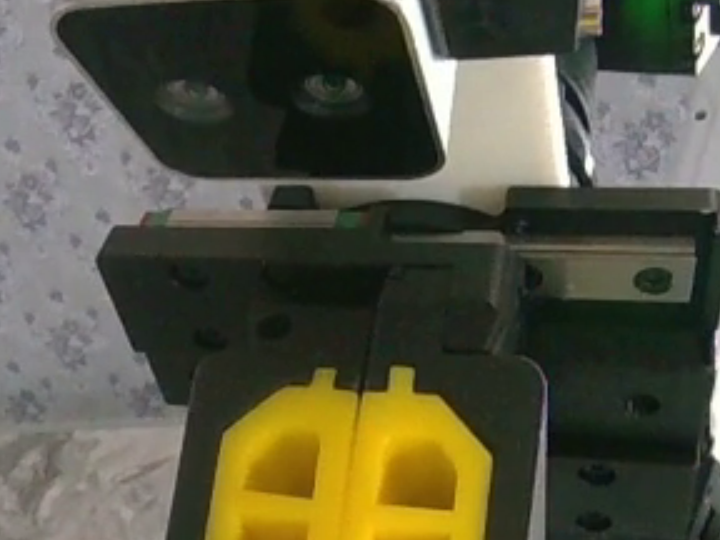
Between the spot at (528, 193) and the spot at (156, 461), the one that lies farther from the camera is the spot at (156, 461).
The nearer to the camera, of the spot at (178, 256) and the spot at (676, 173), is the spot at (178, 256).
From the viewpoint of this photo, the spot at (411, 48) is 108 millimeters away.
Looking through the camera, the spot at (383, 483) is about 135 millimeters away.
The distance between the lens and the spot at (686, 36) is 251 millimeters.
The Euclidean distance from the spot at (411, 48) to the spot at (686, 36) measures 163 millimeters.
